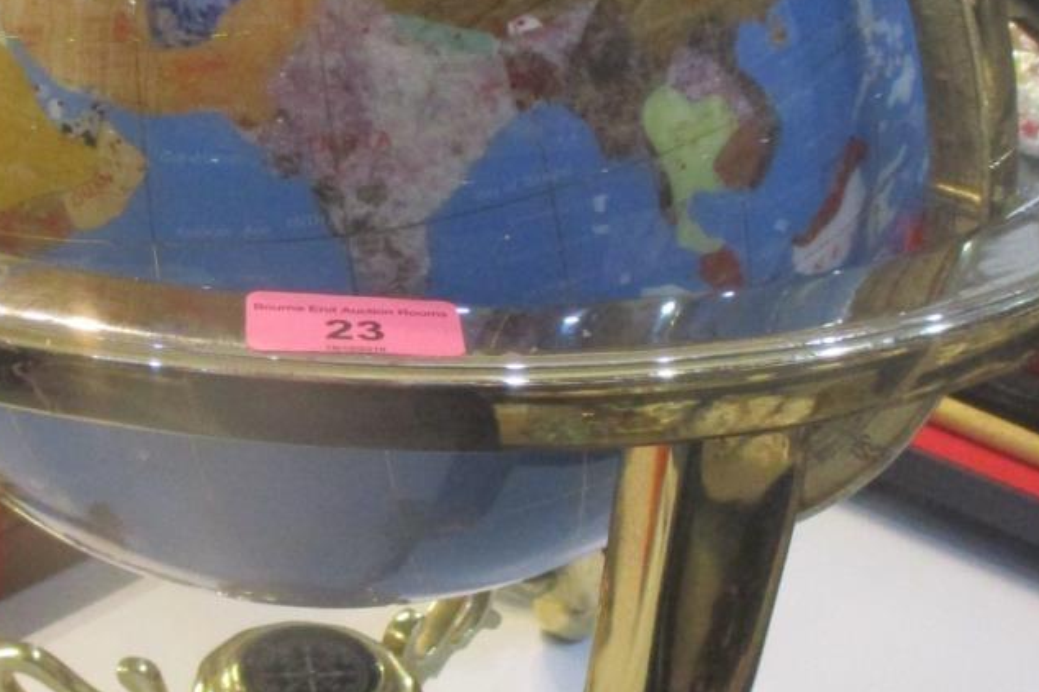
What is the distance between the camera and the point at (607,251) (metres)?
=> 0.696 metres.
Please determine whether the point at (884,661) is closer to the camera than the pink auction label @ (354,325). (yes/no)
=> No.
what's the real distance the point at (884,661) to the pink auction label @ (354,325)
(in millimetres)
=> 475 millimetres.
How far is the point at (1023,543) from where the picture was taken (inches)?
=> 43.9 inches.
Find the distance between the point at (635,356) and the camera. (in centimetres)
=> 63.4 centimetres.
